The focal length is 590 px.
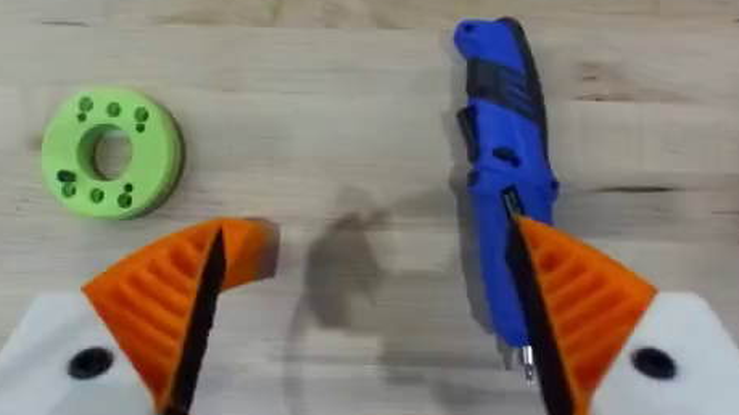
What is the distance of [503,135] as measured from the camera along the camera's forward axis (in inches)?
14.03

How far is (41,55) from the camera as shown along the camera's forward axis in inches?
16.05

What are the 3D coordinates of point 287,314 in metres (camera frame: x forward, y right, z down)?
(0.392, -0.055, 0.071)

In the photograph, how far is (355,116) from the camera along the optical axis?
0.398 meters

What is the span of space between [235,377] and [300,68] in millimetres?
213

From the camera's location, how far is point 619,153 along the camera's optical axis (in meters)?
0.390

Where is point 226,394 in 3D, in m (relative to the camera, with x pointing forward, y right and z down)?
(0.391, -0.096, 0.125)

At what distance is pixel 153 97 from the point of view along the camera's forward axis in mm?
403

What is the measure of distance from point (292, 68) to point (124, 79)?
11.7 cm

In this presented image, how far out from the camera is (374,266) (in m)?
0.392

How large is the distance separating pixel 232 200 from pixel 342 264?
8.6 cm

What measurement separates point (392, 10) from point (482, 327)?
8.72 inches

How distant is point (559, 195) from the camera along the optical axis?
0.390 meters

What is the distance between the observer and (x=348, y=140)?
1.302 feet

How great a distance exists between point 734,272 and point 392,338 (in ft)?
0.738

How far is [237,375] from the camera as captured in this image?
39.1 centimetres

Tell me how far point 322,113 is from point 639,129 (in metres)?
0.210

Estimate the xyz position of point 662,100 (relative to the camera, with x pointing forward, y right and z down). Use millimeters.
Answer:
(392, 193, -71)
